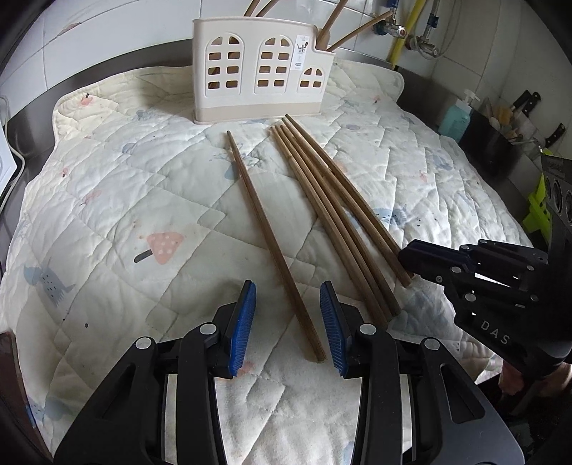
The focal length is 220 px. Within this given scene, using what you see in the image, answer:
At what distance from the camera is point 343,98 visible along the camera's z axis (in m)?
0.40

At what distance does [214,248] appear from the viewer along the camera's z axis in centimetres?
14.2

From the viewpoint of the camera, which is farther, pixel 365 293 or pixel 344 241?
pixel 344 241

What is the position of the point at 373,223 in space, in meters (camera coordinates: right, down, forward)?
(0.071, -0.006, 0.175)

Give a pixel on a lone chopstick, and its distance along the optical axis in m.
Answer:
(265, 229), 0.157 m

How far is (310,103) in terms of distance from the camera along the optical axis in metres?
0.29

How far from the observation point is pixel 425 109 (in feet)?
1.69

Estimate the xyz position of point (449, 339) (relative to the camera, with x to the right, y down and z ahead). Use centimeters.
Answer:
(12.2, 8.2, 11.7)

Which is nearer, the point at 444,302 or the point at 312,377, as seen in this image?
the point at 312,377

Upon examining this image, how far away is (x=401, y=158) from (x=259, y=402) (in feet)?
1.01

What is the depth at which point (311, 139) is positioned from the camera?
237 mm

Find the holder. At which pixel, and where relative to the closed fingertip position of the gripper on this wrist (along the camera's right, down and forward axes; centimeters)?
[263,72], offset (-3.0, -23.0, 8.8)

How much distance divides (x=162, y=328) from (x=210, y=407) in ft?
0.26

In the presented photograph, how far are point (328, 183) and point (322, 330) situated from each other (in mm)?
132

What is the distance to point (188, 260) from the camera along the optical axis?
0.13 metres

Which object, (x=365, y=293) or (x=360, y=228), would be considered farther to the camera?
(x=360, y=228)

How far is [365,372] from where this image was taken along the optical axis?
2.29 inches

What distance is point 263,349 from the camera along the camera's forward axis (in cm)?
10.8

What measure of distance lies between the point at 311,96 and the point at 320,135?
7.5 cm
